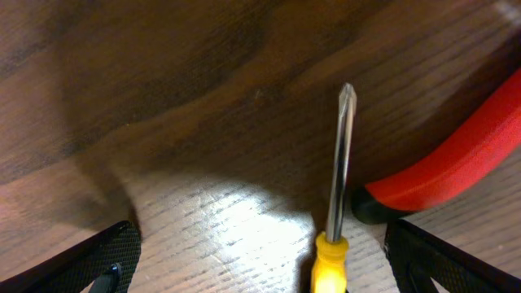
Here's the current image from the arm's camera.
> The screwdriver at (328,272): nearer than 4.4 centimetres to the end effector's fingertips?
Yes
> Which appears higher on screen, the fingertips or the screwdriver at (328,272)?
The fingertips
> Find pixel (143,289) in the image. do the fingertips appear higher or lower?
Higher
